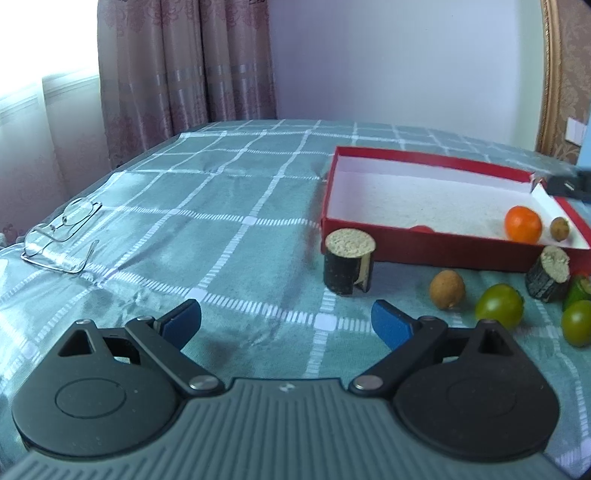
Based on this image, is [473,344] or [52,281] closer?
[473,344]

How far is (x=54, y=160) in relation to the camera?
1.842 feet

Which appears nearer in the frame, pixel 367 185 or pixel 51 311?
pixel 51 311

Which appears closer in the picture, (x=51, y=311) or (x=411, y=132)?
(x=51, y=311)

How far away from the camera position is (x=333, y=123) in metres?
0.620

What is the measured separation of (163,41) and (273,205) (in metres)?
0.811

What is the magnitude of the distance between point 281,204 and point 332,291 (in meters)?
0.133

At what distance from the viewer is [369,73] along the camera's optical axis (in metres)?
1.008

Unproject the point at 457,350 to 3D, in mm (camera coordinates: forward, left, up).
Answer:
(81, -57, -39)

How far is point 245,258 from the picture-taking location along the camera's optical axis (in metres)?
0.221

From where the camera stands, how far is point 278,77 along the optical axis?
1199mm

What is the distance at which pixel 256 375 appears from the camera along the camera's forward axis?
13.6 centimetres

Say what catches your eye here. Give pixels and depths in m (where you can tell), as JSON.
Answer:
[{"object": "small brown fruit", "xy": [560, 228]}, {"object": "red tray", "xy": [415, 156], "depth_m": 0.334}, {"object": "red tomato", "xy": [422, 228], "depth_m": 0.205}, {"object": "brown longan", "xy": [447, 289], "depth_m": 0.162}, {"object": "orange mandarin", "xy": [523, 224], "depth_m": 0.205}]

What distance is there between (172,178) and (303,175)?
0.188 m

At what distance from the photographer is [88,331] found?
0.255 feet

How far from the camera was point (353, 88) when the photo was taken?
1078 mm

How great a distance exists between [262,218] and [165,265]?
10.4 cm

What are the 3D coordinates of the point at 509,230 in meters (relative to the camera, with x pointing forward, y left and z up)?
(0.221, -0.215, 0.009)
